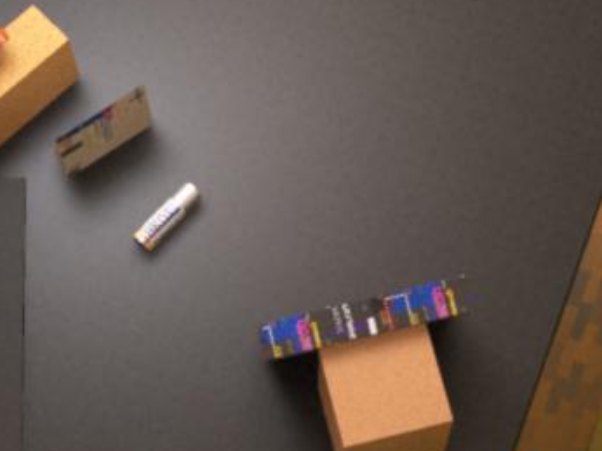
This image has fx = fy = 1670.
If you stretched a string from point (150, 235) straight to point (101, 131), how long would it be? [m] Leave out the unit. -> 0.074
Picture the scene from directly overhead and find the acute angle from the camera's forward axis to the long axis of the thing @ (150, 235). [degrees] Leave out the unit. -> 43
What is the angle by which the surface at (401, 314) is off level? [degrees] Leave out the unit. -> 16
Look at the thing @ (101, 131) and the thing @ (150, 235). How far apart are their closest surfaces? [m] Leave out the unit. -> 0.051
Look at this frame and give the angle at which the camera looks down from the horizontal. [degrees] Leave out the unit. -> 69
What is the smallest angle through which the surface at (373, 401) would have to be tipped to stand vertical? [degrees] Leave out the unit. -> 90
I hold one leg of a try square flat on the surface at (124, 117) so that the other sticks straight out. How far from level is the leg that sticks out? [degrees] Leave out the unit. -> 0
